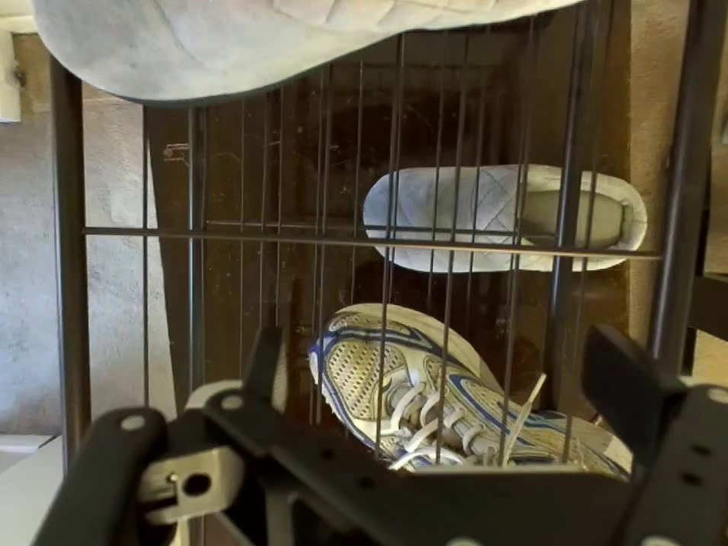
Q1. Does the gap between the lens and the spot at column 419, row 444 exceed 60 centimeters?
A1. no

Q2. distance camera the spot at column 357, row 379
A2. about 38.6 centimeters

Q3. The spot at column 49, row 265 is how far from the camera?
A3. about 140.8 centimeters

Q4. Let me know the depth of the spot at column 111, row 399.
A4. about 144.3 centimeters

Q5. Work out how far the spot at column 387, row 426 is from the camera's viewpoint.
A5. about 39.0 centimeters

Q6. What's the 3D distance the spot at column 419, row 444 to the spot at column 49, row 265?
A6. about 134.9 centimeters

